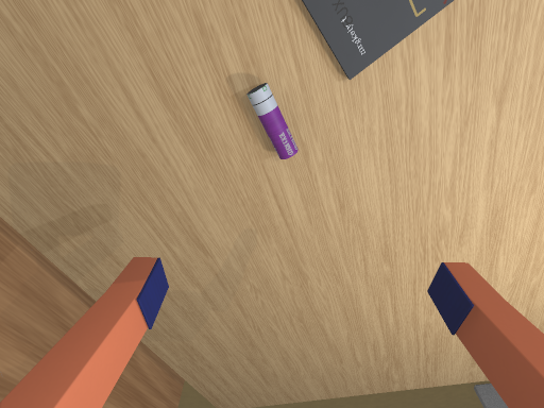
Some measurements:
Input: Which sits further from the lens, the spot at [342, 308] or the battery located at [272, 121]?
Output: The spot at [342, 308], by depth.
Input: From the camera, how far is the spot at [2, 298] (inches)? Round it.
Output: Close to 17 in.
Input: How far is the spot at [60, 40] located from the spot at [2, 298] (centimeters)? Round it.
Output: Around 44 cm.
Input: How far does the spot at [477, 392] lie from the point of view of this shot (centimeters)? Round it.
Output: Maybe 201 cm.
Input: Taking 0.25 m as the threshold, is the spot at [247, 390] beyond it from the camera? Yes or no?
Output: Yes.
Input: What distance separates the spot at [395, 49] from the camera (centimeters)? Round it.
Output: Its depth is about 23 cm.
